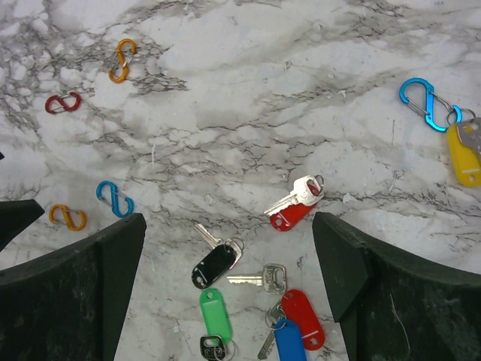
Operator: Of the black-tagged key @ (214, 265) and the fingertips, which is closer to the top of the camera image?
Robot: the fingertips
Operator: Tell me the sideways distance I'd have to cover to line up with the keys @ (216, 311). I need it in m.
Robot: 0.015 left
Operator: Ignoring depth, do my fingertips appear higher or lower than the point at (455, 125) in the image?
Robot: lower
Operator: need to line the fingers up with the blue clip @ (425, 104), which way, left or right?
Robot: right
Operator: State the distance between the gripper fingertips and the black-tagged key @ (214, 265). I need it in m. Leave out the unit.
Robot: 0.128
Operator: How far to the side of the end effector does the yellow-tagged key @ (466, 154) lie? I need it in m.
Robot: 0.172 right
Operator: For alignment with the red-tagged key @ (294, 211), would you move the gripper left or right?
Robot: right
